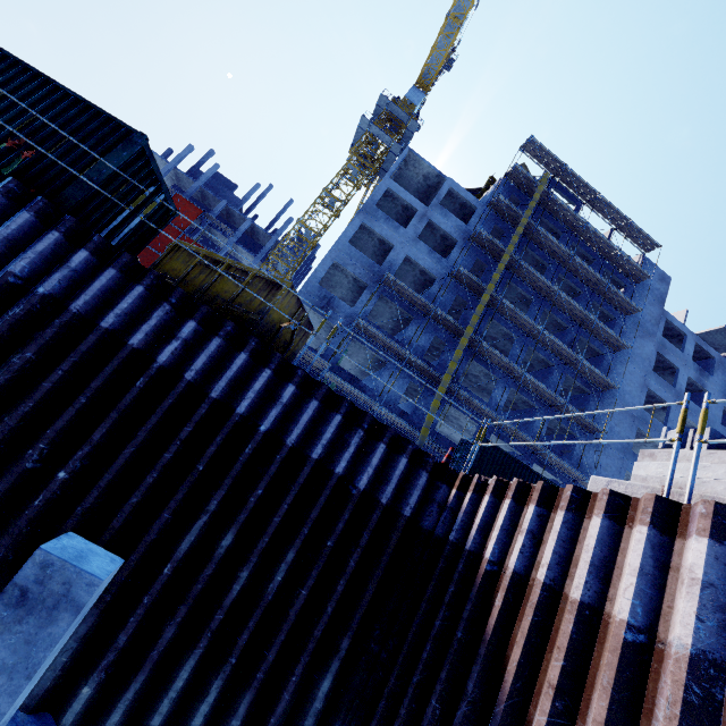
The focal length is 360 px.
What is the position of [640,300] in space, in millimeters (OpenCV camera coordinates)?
(25859, -5870, 33844)

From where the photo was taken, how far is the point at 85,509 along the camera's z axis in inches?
205

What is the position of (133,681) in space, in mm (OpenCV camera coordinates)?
(-3132, 4338, 4949)

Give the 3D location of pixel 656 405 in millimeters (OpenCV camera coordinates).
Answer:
(3682, 534, 4559)

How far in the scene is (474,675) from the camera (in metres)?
4.25

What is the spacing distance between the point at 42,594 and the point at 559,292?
32149 millimetres

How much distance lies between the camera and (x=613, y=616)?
3480mm

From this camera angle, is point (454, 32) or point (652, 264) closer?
point (652, 264)

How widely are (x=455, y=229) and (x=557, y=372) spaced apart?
1400cm

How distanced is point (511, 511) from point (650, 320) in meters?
37.9

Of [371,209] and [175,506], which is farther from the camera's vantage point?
[371,209]

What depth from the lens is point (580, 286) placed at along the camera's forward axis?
104 feet

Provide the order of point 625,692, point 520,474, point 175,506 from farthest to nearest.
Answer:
point 520,474 → point 175,506 → point 625,692

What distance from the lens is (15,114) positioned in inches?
286

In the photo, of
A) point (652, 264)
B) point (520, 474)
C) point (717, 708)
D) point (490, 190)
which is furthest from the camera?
point (652, 264)

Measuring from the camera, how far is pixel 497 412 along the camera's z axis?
26.4 metres

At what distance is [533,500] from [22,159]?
401 inches

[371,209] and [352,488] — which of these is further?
[371,209]

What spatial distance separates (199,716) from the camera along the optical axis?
508 cm

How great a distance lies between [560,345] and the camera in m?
27.4

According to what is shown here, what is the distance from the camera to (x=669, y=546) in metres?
3.44

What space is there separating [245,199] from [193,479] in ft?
187

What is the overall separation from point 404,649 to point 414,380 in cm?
1987
